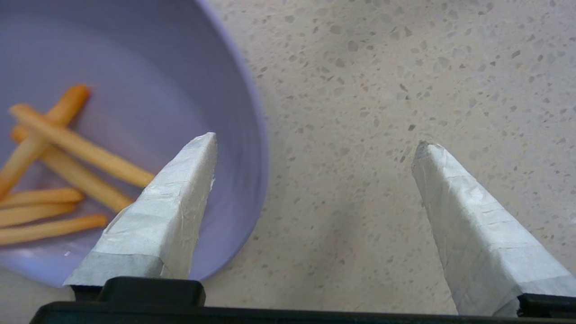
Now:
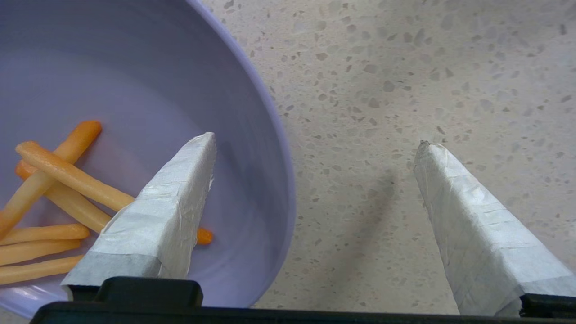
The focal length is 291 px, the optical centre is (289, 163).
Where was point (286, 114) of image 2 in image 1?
[260, 76]
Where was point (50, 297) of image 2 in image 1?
[47, 259]
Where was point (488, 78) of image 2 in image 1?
[444, 36]
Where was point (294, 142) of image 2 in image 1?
[268, 103]
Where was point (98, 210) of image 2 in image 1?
[90, 172]
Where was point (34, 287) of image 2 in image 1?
[32, 248]
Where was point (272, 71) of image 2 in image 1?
[245, 34]
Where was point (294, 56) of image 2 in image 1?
[264, 20]
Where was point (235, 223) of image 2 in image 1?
[218, 183]
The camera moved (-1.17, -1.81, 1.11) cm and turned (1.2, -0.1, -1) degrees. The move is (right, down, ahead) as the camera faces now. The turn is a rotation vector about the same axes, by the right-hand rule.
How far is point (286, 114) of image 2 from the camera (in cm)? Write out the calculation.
Same point in image 1: (260, 76)
Lens distortion: small
With the camera's turn undone = (260, 76) rotated by (-1.2, 0.1, 1) degrees = (262, 82)
Parallax in y = 82 - 114 = -32 px
Pixels from centre = 82 - 163 = -81 px
Depth = (focal length * move down - pixels from centre * move ahead) / parallax = (291 * (-1.81) - (-81) * 1.11) / (-32) = (-526.71 - (-89.91)) / (-32) = -436.8 / (-32) = 13.7 cm
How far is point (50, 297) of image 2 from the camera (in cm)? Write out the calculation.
Same point in image 1: (47, 259)
Lens distortion: small
With the camera's turn undone = (47, 259) rotated by (-1.2, 0.1, 1) degrees = (44, 261)
Parallax in y = 261 - 297 = -36 px
Pixels from centre = 261 - 163 = 98 px
Depth = (focal length * move down - pixels from centre * move ahead) / parallax = (291 * (-1.81) - 98 * 1.11) / (-36) = (-526.71 - 108.78) / (-36) = -635.49 / (-36) = 17.7 cm
